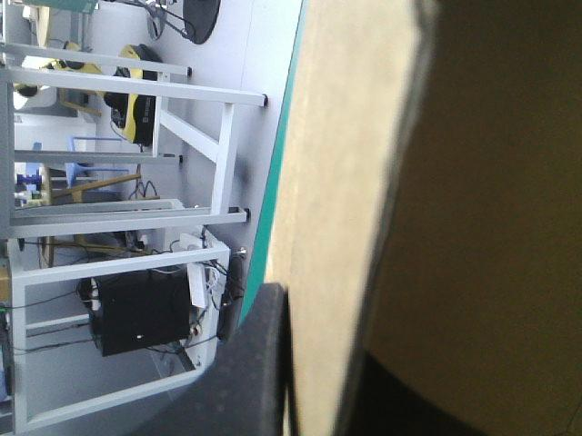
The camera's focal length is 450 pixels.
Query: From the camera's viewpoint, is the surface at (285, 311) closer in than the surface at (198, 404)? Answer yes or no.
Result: no
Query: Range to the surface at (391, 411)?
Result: 63 millimetres
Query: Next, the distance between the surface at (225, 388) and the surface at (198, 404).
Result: 6 millimetres
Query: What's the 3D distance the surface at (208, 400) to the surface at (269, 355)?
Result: 16 millimetres
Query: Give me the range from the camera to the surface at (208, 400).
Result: 68 millimetres
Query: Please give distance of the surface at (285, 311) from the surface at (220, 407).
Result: 36 millimetres
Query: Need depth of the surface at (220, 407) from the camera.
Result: 65 millimetres
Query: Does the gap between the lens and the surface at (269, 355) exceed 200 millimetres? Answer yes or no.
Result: no
